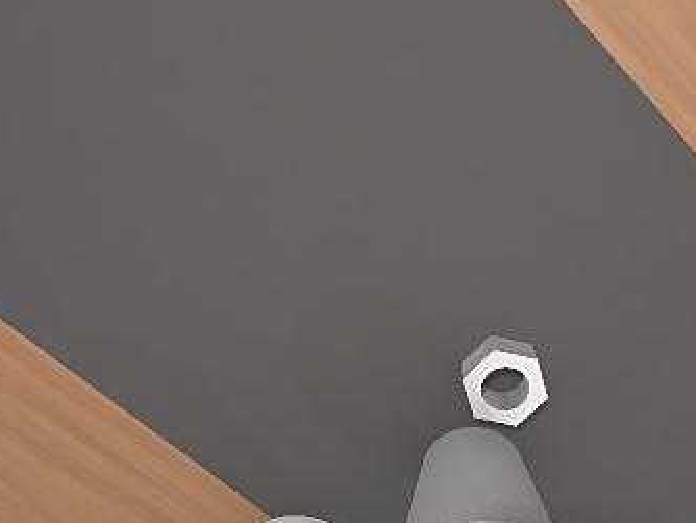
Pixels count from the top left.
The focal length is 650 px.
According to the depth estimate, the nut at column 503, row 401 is 275 mm from the camera.
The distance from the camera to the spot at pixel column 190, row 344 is 297 mm.
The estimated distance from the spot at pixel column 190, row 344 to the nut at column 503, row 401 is 139 mm.
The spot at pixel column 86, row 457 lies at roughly 320 mm from the camera.
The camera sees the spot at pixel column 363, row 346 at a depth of 286 mm.
